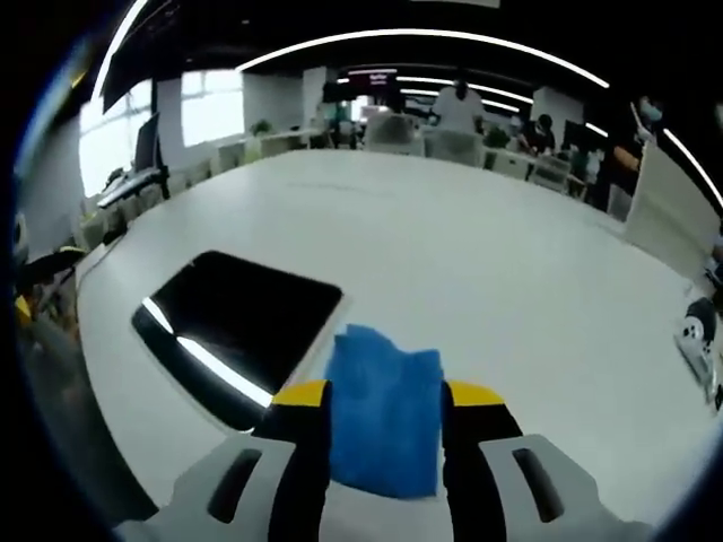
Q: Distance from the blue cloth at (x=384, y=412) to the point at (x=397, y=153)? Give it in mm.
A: 2132mm.
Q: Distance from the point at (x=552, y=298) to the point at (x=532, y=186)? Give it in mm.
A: 759mm.
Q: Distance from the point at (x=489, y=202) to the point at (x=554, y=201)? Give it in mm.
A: 384mm.
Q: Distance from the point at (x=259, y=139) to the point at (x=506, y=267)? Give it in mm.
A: 4011mm.
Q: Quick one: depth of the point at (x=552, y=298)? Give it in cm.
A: 22.8cm.
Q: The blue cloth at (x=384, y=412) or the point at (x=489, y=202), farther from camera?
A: The point at (x=489, y=202).
